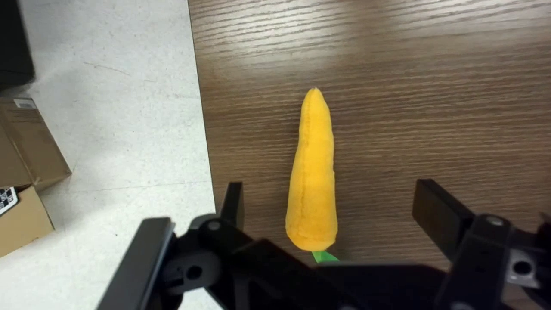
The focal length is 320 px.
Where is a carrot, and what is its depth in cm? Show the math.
Location: (311, 181)
Edges: (290, 175), (334, 175)
Span in pixels = 334 - 290 = 44 px
Actual span ≈ 2.9 cm
Distance = focal length * actual span / span in pixels = 320 * 2.9 / 44 = 21.1 cm
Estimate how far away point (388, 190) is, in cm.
24.6
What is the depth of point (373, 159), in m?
0.24
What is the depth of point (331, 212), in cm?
20.3
